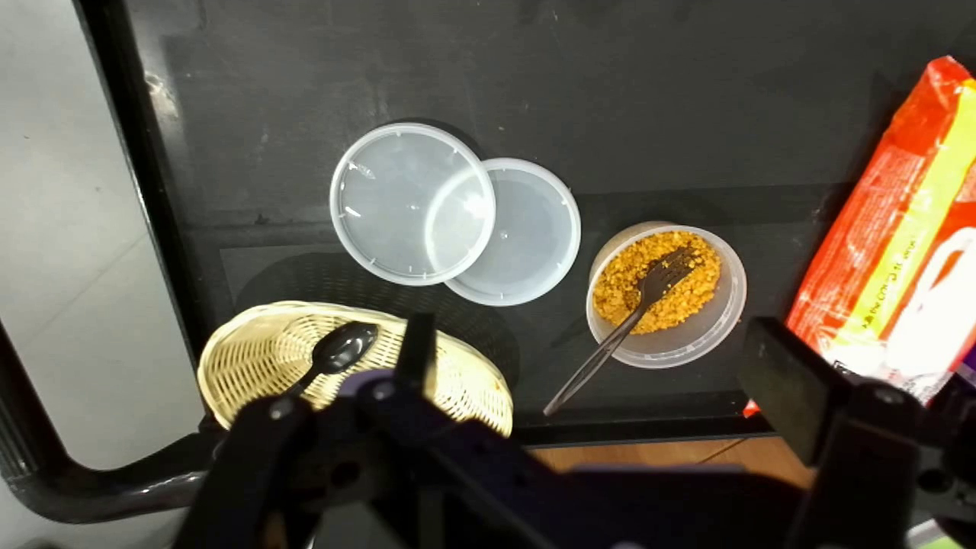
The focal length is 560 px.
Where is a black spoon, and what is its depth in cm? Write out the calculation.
Location: (344, 348)
Endpoints: (321, 339), (342, 371)
Apparent size = √((342 − 321)² + (371 − 339)²) = 38 px
Actual size ≈ 3.1 cm
Depth = focal length × actual size ÷ apparent size = 560 × 3.1 ÷ 38 = 45.7 cm
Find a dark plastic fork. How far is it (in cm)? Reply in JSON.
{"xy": [626, 324], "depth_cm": 42.5}
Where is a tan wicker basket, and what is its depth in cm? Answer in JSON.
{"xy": [255, 367], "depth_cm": 45.0}
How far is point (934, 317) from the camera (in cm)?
41.2
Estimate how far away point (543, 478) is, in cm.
8.3
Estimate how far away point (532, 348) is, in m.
0.478
